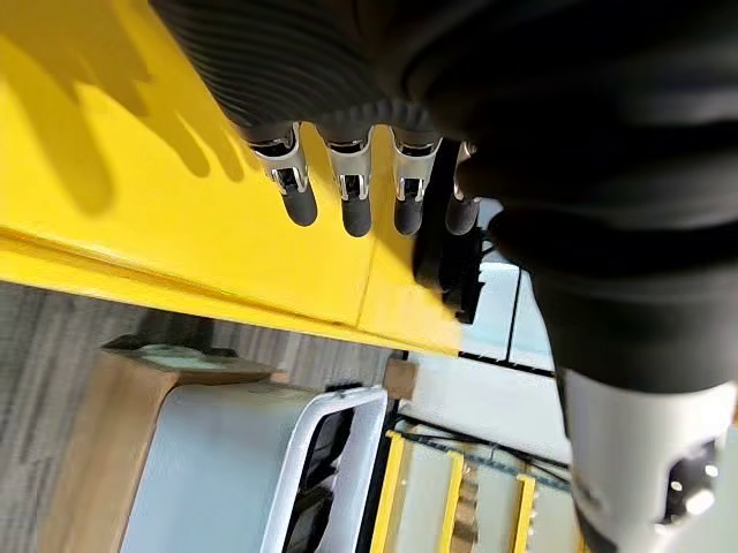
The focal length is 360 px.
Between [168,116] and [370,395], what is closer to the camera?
[168,116]

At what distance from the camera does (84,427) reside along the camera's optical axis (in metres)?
0.653

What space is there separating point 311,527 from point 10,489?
1.676ft

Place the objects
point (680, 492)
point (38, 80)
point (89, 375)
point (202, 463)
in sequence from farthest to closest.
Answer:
point (89, 375), point (202, 463), point (38, 80), point (680, 492)

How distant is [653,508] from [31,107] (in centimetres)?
18.9

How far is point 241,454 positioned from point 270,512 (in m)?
0.098

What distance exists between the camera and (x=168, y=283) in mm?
158

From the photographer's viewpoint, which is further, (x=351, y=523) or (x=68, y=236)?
(x=351, y=523)

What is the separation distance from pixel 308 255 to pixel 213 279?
0.285 feet

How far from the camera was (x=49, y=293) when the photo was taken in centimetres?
59.6

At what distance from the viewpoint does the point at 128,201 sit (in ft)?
0.454

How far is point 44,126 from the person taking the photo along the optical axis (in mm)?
112

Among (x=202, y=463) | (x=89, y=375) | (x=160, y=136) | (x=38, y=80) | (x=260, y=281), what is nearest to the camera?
(x=38, y=80)

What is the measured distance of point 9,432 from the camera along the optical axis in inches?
22.49

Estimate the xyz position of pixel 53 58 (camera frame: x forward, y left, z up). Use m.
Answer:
(0.112, 0.101, 0.075)

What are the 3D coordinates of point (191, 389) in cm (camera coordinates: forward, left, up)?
(62.4, 31.7, -15.8)

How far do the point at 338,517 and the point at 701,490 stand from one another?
91.2 cm

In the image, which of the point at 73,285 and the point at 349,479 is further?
the point at 349,479

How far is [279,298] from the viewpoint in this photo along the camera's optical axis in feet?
0.780

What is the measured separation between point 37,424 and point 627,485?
83.9cm

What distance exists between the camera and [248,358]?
42.10 inches

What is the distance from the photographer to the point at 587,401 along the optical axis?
0.068m

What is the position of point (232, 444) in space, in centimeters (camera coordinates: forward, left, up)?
(54.3, 21.6, -21.9)
